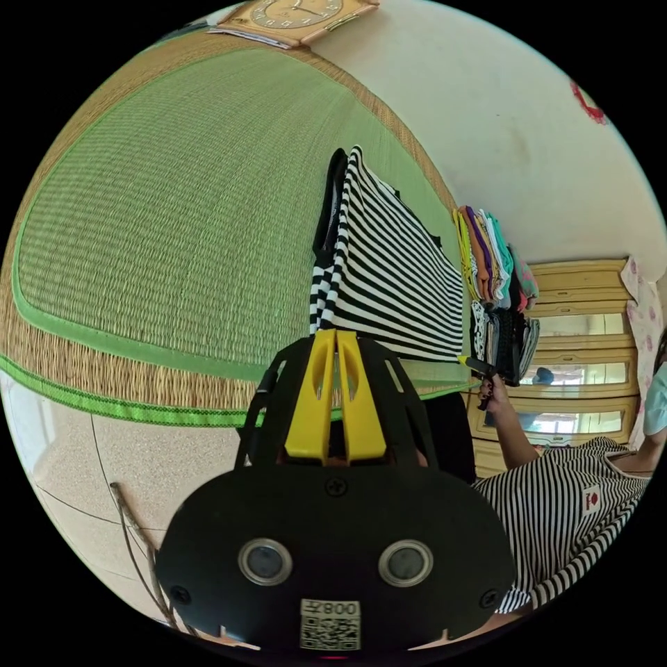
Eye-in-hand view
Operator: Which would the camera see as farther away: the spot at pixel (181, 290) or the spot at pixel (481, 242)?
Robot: The spot at pixel (481, 242).
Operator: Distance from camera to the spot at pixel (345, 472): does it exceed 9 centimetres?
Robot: Nope.
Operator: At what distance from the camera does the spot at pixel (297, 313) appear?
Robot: 21.5 centimetres.
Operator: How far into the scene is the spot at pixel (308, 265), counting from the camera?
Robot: 22.8 centimetres.
